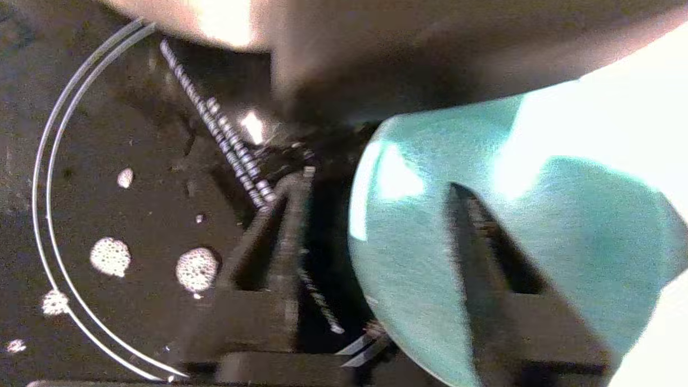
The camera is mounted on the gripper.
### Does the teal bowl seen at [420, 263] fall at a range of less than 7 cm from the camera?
No

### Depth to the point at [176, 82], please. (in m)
~0.180 m

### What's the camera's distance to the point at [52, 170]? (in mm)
~166 mm

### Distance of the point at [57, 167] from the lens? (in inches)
~6.5 in

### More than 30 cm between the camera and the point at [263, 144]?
No

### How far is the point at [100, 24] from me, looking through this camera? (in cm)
~17.7 cm

